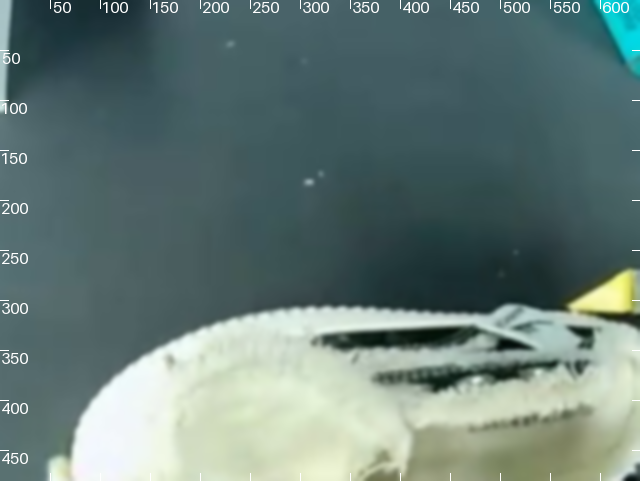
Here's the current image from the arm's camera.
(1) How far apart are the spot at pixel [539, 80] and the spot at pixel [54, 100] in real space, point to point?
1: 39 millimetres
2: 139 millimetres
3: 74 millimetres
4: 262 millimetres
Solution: 4
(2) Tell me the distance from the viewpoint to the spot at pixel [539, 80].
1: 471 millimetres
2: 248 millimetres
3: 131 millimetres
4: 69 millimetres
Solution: 2
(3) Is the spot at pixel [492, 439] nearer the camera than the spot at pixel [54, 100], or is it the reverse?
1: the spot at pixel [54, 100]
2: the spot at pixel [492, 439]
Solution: 2
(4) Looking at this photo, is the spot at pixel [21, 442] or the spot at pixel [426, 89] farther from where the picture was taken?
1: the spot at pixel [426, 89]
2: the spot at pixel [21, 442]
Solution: 1
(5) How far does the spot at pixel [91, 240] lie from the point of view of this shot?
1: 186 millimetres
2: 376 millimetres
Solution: 1
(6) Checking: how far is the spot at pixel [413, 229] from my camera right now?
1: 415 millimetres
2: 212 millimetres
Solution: 2
